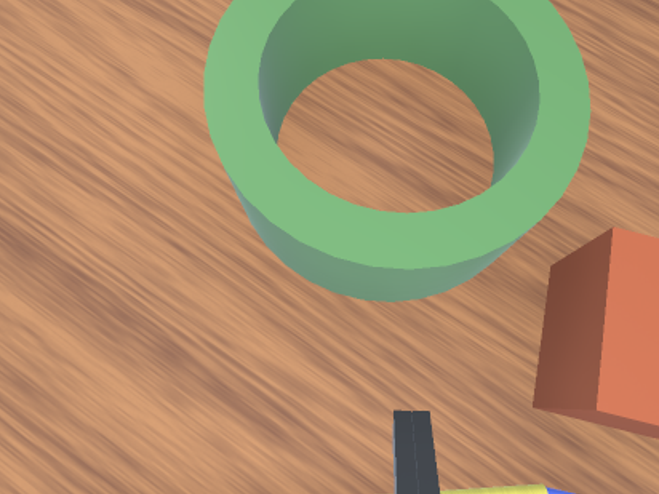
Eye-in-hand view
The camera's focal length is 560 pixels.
If I'm looking through this camera, how far away is the spot at pixel (167, 480)?

16.9cm

Which has the larger depth value, the spot at pixel (194, 162) or the spot at pixel (627, 251)?

the spot at pixel (194, 162)

How far from the camera would you say the spot at pixel (186, 406) is?

17.4cm

the depth at the spot at pixel (51, 410)?

17.5cm

Find the distance between the spot at pixel (251, 358) and the camera.

17.7cm

Tell me the distance from the viewpoint to the spot at pixel (15, 328).

18.1cm

